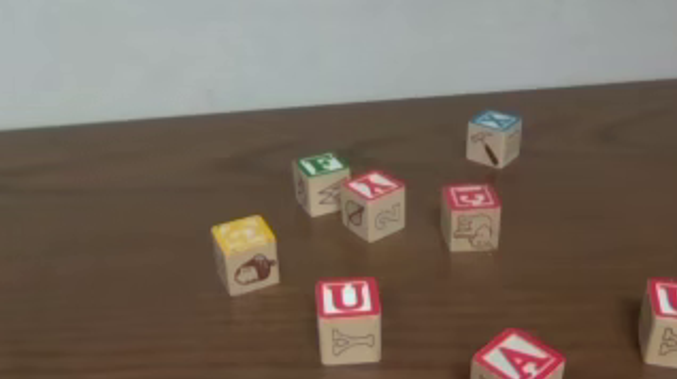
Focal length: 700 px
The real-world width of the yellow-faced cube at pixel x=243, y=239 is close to 3.3 cm.
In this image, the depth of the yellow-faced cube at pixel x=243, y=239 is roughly 38.6 cm.
